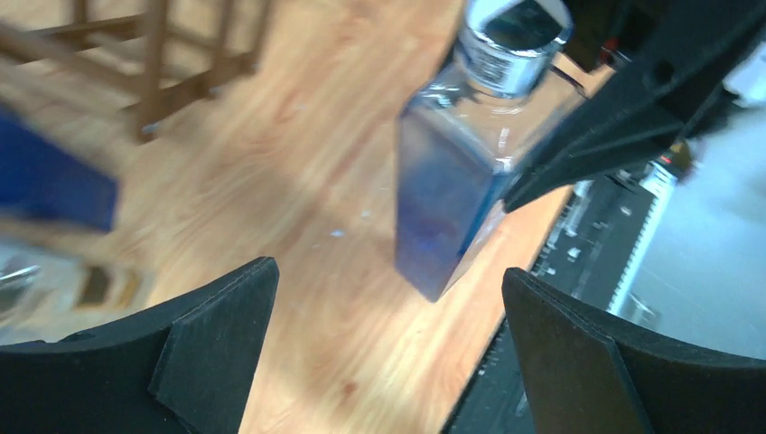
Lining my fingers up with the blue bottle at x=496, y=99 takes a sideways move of 0.040 m right.
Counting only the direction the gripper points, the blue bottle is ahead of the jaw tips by 0.049 m.
